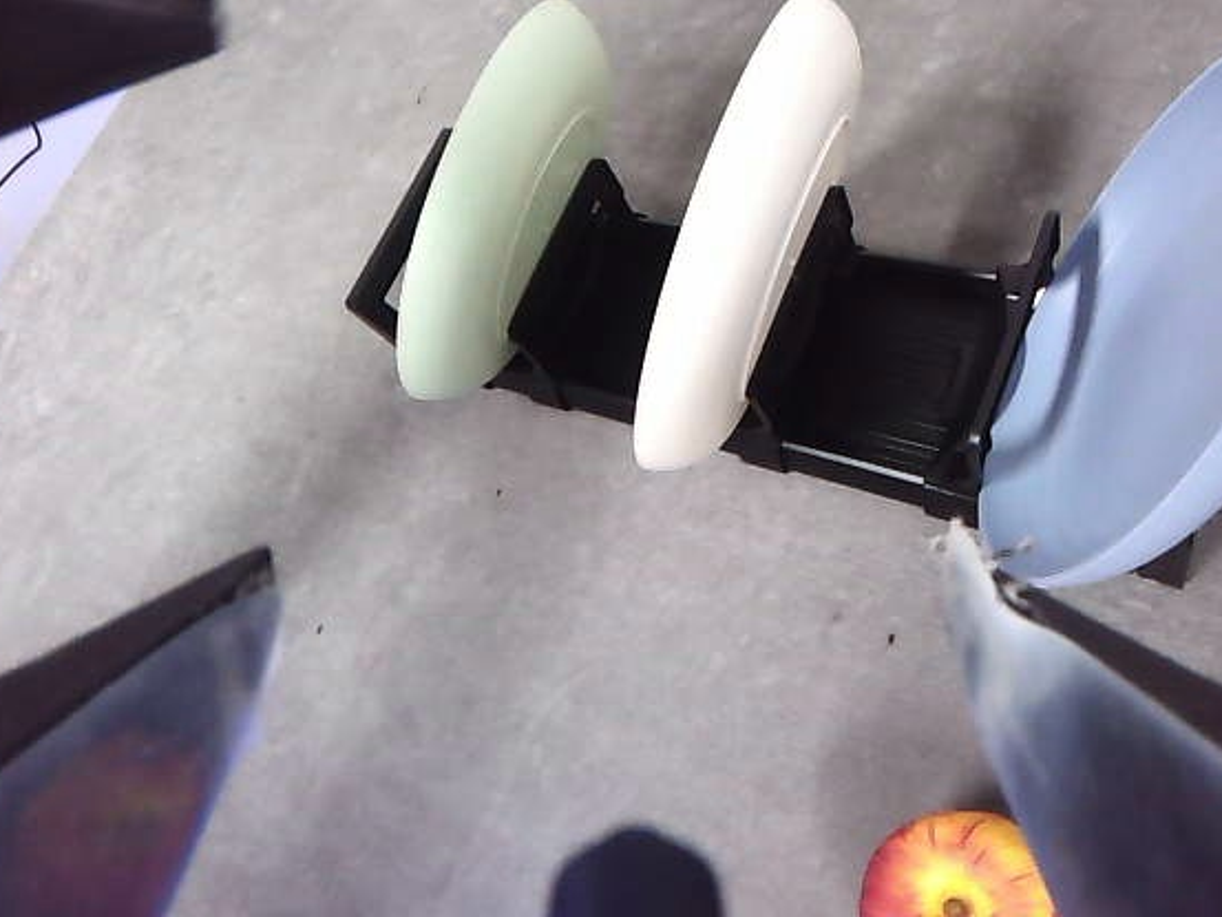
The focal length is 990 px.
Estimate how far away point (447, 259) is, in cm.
39.2
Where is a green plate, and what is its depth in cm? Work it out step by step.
Location: (504, 188)
Edges: (414, 396), (582, 13)
Span in the image = sqrt((582 - 414)^2 + (396 - 13)^2) = 418 px
Physical span ≈ 17.9 cm
Distance from the camera = focal length * physical span / span in the image = 990 * 17.9 / 418 = 42.4 cm
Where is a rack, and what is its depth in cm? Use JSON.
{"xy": [891, 376], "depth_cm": 46.0}
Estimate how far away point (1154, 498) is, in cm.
26.6
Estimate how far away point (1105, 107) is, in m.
0.487
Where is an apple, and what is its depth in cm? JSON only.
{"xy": [957, 871], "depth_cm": 32.0}
